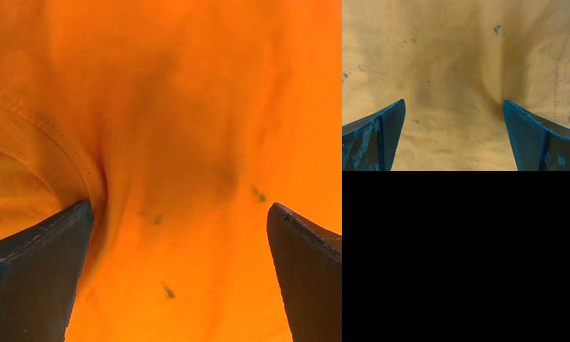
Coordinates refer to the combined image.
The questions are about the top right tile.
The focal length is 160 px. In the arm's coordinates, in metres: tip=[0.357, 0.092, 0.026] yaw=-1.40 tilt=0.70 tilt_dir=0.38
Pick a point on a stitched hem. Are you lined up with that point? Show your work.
Stitched hem: pixel (563, 64)
Spot straight below the gripper: (455, 100)
Gap right in the image ≈ 0.090 m
Gap up in the image ≈ 0.036 m
Image right, in the arm's axes = (cos(yaw), sin(yaw)) = (cos(-1.40), sin(-1.40)) = (0.170, -0.985)
Image up, in the arm's axes = (-sin(yaw), cos(yaw)) = (0.985, 0.170)
Move = gap right × image right + gap up × image up = 0.090 × (0.170, -0.985) + 0.036 × (0.985, 0.170) = (0.051, -0.083) m
Goal = tip + move = (0.357, 0.092) + (0.051, -0.083) = (0.408, 0.009) m
Distance to move = √(0.051² + (-0.083)²) = 0.097 m
Lined up (within 0.02 m)? 0.097 ≥ 0.02, so no
